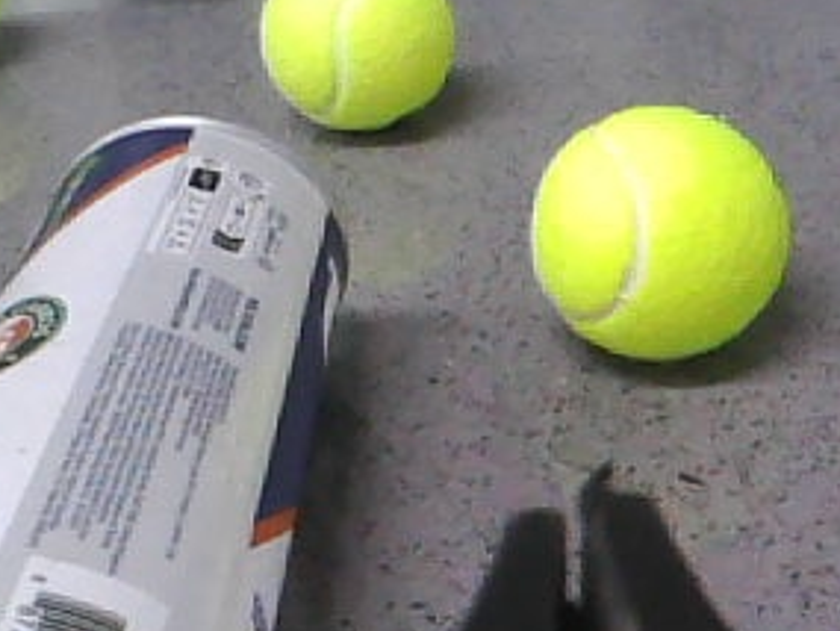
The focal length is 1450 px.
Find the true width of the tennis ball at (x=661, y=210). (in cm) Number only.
6.6
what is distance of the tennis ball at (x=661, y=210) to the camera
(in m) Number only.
0.352
